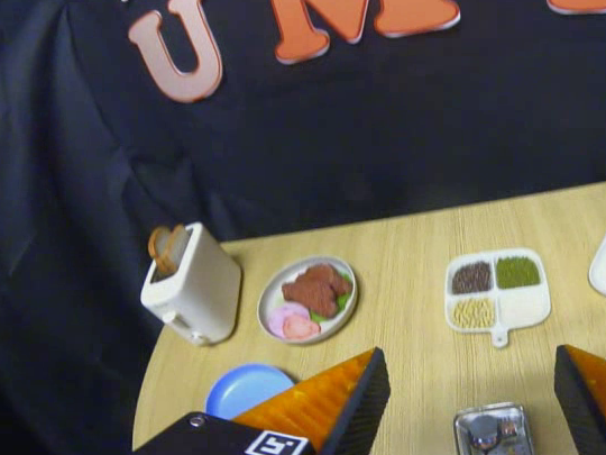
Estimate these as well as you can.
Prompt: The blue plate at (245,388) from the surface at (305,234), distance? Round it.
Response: approx 0.44 meters

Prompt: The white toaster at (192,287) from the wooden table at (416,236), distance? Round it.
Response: approx 0.45 meters

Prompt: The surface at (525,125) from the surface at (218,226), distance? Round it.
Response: approx 0.96 meters

